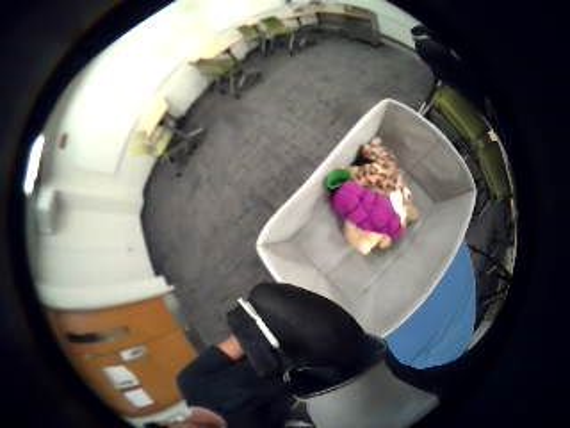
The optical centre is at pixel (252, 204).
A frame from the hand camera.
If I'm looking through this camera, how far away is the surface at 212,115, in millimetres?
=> about 1626 millimetres
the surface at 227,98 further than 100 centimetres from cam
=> yep
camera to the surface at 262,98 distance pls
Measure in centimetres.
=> about 130.2 centimetres
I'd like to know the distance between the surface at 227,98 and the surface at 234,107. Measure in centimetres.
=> about 27.6 centimetres
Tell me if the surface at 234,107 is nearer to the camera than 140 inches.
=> yep
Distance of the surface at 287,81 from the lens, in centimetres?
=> about 119.6 centimetres
